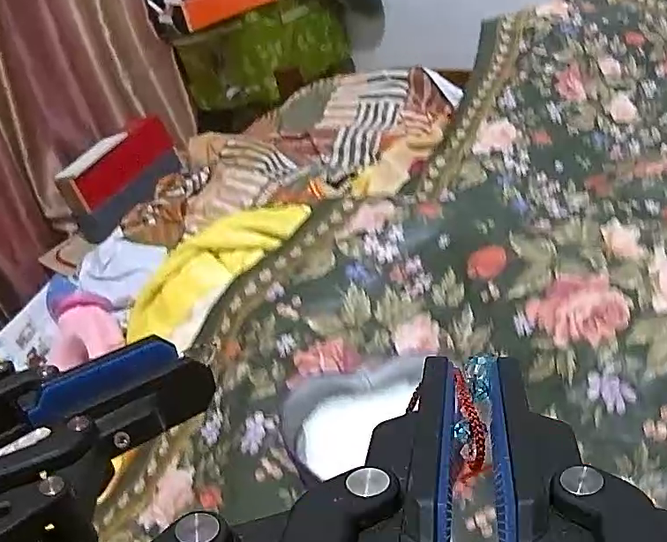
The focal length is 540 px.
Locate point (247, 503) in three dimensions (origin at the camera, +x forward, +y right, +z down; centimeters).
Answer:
(28.6, -5.3, 12.9)

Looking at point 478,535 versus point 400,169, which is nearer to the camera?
point 478,535

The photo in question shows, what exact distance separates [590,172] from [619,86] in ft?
0.531

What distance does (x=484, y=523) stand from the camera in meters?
0.243

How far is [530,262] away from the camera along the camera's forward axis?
0.338 metres

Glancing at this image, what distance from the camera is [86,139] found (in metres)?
1.692

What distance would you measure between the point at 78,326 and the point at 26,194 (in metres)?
1.117

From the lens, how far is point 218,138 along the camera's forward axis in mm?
1108

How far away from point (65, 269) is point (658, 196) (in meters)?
1.185

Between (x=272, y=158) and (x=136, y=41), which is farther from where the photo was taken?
(x=136, y=41)

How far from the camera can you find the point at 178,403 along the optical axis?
0.165 meters

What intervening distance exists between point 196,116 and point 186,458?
5.500 ft

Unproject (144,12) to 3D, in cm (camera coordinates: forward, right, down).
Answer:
(164.8, -69.2, -85.0)

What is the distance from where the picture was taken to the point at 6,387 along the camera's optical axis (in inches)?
6.24

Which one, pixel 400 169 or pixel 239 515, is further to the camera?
pixel 400 169

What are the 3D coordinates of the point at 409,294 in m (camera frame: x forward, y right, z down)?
(0.384, 0.054, 0.017)

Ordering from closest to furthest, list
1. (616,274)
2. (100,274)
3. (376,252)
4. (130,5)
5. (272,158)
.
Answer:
(616,274), (376,252), (100,274), (272,158), (130,5)

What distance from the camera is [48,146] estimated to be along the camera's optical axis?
62.78 inches

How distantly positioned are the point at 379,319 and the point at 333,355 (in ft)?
0.148

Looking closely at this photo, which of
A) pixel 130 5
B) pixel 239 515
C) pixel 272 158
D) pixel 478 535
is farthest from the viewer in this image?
pixel 130 5

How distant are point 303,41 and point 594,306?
5.070 ft

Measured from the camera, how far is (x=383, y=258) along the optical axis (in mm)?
414

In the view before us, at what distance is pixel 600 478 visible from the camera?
73mm
